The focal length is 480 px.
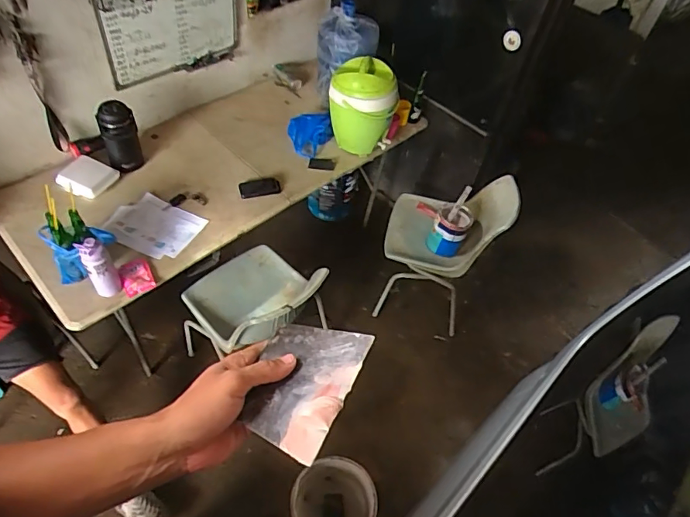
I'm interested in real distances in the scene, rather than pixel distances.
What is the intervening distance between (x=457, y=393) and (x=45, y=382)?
67.07 inches

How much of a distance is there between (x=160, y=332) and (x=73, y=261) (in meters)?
0.790

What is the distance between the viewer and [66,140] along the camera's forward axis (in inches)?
72.14

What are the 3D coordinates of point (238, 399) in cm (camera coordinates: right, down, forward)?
(-9.2, 12.3, 42.0)

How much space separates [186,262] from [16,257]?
1.844ft

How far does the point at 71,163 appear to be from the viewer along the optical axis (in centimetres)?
181.2

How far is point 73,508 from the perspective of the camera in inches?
15.61

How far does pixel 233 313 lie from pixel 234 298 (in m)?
0.063

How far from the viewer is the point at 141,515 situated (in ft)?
5.743

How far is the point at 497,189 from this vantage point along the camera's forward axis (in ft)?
7.266

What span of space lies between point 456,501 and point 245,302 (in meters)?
1.408

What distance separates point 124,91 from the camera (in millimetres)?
1870

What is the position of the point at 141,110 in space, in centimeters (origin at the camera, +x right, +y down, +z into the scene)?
(-82.2, -59.9, 195.3)

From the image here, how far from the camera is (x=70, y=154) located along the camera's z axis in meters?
1.853

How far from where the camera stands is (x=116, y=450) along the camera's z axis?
15.70 inches

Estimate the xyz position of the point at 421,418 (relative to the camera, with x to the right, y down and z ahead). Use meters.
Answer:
(0.357, 0.744, 2.252)

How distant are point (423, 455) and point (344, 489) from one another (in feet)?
1.417

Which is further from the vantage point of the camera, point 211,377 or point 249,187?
point 249,187

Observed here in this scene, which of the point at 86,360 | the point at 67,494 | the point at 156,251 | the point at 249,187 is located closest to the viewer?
the point at 67,494

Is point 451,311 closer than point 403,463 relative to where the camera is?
No

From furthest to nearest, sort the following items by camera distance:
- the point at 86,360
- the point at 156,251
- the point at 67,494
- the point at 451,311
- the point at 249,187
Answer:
the point at 451,311
the point at 86,360
the point at 249,187
the point at 156,251
the point at 67,494

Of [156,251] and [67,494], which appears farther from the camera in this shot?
[156,251]

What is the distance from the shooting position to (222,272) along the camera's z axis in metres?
2.112
